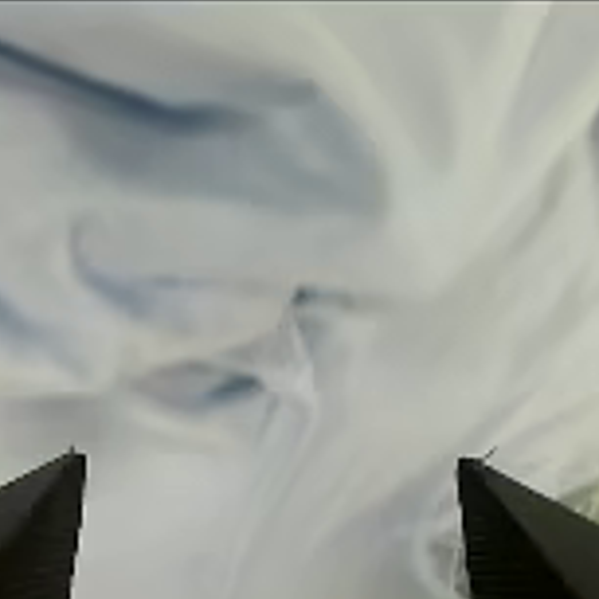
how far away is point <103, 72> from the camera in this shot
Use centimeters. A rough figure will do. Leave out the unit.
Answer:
24
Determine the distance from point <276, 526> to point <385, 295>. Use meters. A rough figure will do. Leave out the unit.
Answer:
0.09
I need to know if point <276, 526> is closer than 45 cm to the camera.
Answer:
yes
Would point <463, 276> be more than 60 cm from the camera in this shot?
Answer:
no
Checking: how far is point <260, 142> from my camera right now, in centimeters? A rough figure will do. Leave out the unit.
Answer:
27
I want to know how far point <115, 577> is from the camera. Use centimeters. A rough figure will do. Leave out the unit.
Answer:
29
